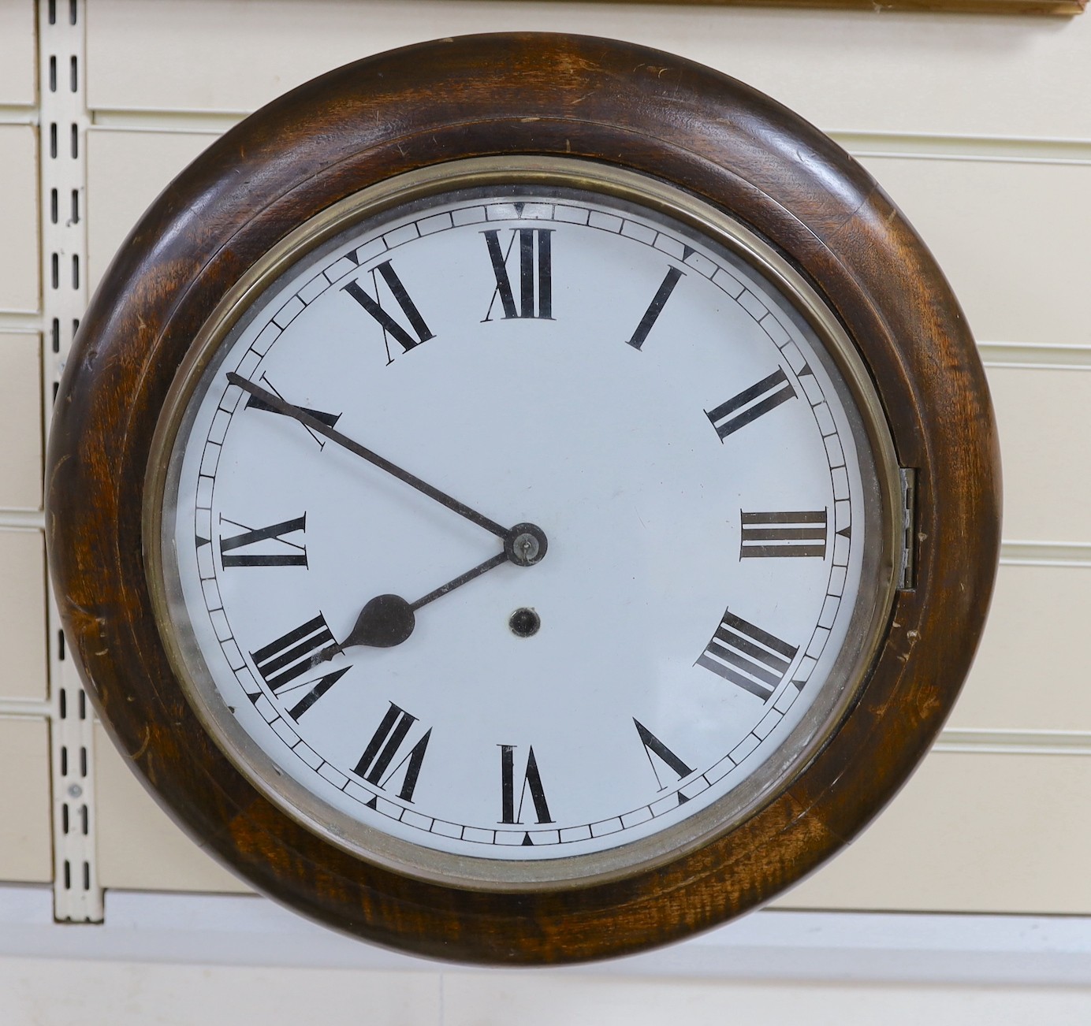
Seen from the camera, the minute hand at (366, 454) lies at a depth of 51.6 cm.
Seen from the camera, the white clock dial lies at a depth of 52.5 cm.
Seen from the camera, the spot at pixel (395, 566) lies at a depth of 52.9 cm.
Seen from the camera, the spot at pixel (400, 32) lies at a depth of 60.0 cm.
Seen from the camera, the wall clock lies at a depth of 52.8 cm.
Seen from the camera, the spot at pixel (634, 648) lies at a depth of 52.8 cm.
